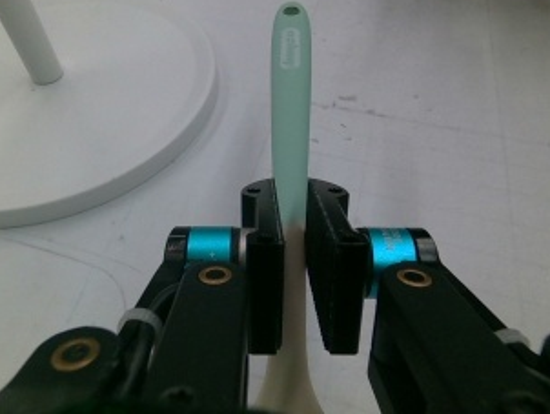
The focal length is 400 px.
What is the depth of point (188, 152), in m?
0.216
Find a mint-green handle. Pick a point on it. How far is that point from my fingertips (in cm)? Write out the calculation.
Where the fingertips would meet: at (289, 217), depth ≈ 11.2 cm
Mint-green handle: at (292, 35), depth ≈ 12.9 cm
Forward = object depth − fingertip depth = 12.9 − 11.2 = 1.7 cm
Right of the fingertips ≈ 0.3 cm
Down from the fingertips ≈ -5.8 cm
Straight-line distance = √(forward² + right² + down²) = √(1.7² + 0.3² + (-5.8)²) = 6.1 cm
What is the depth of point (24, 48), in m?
0.220
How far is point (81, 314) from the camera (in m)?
0.160
